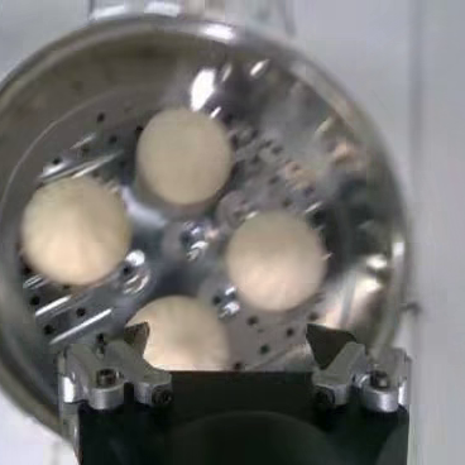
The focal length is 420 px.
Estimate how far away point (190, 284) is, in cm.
32.0
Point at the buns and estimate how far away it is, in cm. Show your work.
Location: (182, 157)
Opposite edges: (140, 135), (227, 179)
Apparent span = sqrt((227 - 140)^2 + (179 - 135)^2) = 97 px
Physical span: about 7.4 cm
Distance from the camera = focal length * physical span / apparent span = 420 * 7.4 / 97 = 32.0 cm
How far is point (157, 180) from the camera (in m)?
0.312
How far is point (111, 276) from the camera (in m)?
0.312
